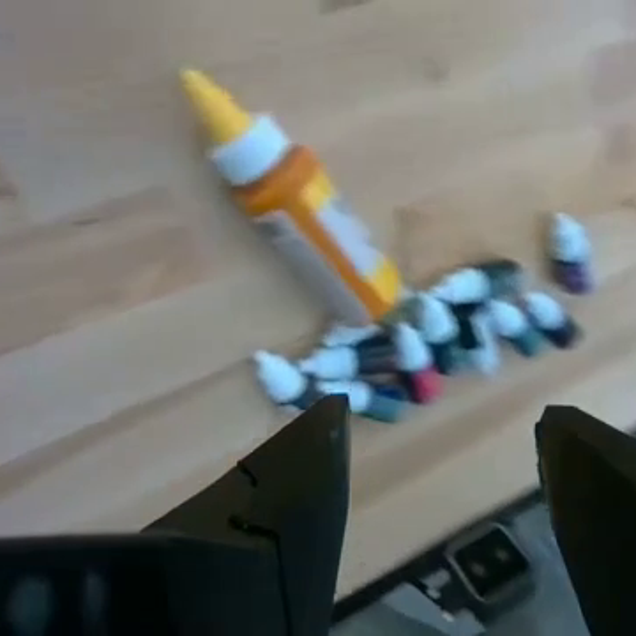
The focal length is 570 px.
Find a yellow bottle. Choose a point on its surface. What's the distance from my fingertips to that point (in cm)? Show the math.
Where the fingertips would meet: pixel (452, 423), depth ≈ 11.0 cm
Yellow bottle: pixel (290, 200), depth ≈ 21.3 cm
Forward = object depth − fingertip depth = 21.3 − 11.0 = 10.3 cm
Right of the fingertips ≈ -5.0 cm
Down from the fingertips ≈ -6.5 cm
Total distance = √(forward² + right² + down²) = √(10.3² + (-5.0)² + (-6.5)²) = 13.2 cm
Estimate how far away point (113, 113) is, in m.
0.20
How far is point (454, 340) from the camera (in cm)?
30.1
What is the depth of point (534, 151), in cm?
29.2
